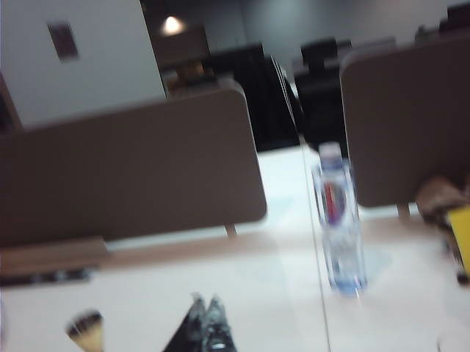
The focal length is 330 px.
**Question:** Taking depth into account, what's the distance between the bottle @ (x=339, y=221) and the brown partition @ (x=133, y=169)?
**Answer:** 50.1 centimeters

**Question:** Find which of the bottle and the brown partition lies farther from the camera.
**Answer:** The brown partition

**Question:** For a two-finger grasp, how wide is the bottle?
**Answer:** 5.9 centimeters

